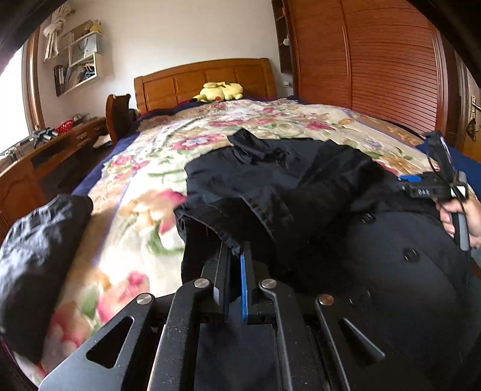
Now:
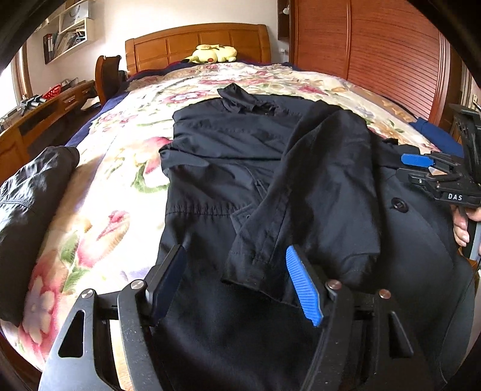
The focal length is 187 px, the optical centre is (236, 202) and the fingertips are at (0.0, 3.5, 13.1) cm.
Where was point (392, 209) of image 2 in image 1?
[403, 261]
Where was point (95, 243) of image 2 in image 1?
[116, 305]
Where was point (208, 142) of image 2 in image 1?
[222, 202]
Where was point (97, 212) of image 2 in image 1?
[115, 270]
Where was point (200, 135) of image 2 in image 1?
[214, 195]
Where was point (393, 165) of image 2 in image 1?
[405, 208]
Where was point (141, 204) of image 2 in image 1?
[159, 268]
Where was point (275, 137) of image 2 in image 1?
[288, 192]
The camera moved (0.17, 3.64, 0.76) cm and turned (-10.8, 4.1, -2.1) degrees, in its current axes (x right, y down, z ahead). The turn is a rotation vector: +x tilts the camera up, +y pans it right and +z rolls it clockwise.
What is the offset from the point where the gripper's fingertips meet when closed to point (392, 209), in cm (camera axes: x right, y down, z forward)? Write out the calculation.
Match in image 1: (403, 261)
Lens distortion: too large to triangulate
Estimated depth ~ 14.3 cm
Right of the camera ~ 16.3 cm
Down from the camera ~ 0.7 cm
Offset = (right, down, depth) - fingertips = (16.3, 0.7, 14.3) - (0.0, 3.5, 13.1) = (16.3, -2.8, 1.2) cm
Between the fingers? no
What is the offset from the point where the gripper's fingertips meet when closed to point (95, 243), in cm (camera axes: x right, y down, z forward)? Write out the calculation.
Match in image 1: (116, 305)
Lens distortion: too large to triangulate
Estimated depth ~ 15.6 cm
Right of the camera ~ -15.2 cm
Down from the camera ~ 4.5 cm
Offset = (right, down, depth) - fingertips = (-15.2, 4.5, 15.6) - (0.0, 3.5, 13.1) = (-15.2, 1.0, 2.5) cm
Between the fingers? no
